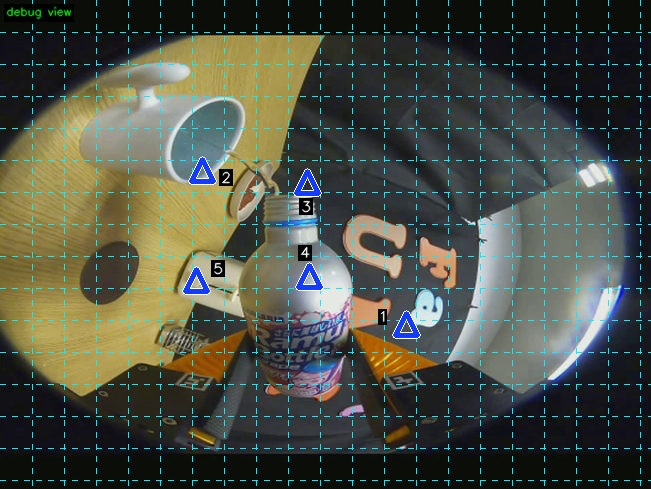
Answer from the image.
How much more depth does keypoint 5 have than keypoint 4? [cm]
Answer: 29.4
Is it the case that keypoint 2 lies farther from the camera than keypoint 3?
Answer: No.
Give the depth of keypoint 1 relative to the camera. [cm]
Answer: 84.6
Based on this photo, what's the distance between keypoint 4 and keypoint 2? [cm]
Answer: 11.5
